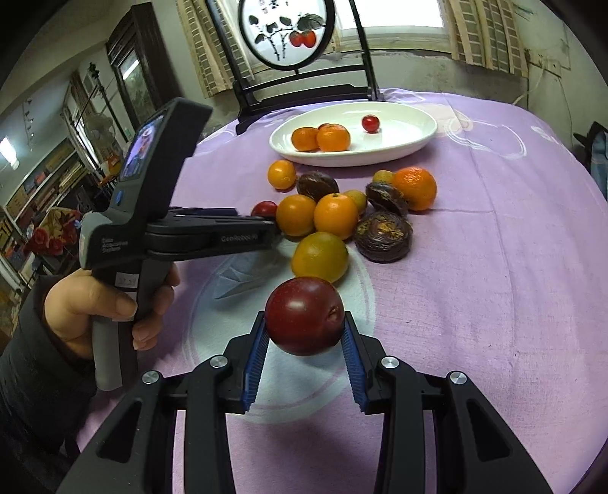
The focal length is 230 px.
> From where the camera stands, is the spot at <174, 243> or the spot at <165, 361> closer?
spot at <174, 243>
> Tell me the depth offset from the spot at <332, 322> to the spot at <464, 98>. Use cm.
25.6
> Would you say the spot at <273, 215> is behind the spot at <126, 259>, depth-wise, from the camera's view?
yep
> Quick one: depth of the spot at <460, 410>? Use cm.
4.8
